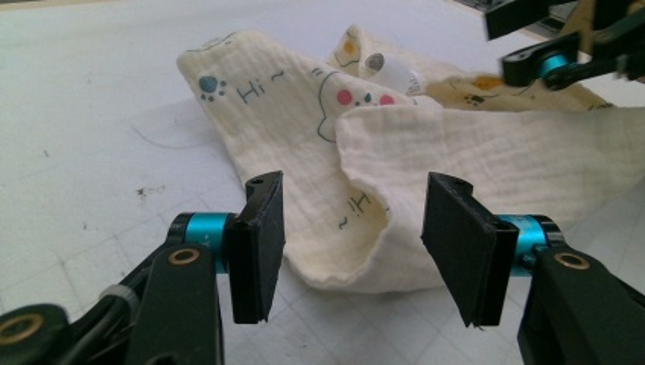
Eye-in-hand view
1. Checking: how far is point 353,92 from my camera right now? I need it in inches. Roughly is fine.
About 7 inches from the camera.
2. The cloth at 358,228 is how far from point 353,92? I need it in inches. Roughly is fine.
My estimate is 3 inches.
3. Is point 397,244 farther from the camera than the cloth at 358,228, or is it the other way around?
The cloth at 358,228 lies farther out.
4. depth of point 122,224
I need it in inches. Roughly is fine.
About 6 inches from the camera.
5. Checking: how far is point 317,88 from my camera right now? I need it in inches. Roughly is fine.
7 inches.
